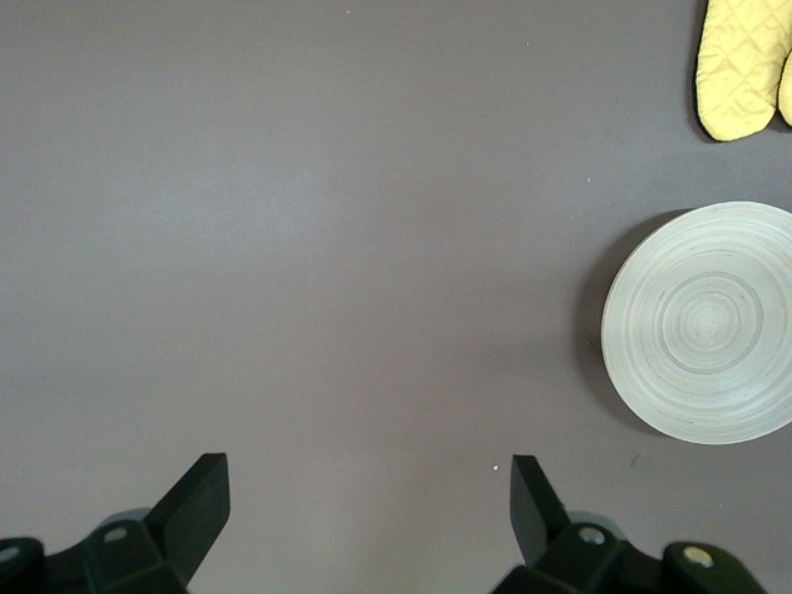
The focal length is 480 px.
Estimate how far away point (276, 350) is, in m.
0.624
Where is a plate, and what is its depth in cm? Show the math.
Location: (697, 318)
Endpoints: (696, 210), (696, 442)
Size in the image = 442 - 210 = 232 px
Actual size ≈ 28.6 cm
Distance from the camera = focal length × actual size / size in the image = 480 × 28.6 / 232 = 59.2 cm
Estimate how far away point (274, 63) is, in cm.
57.7
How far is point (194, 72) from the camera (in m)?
0.579
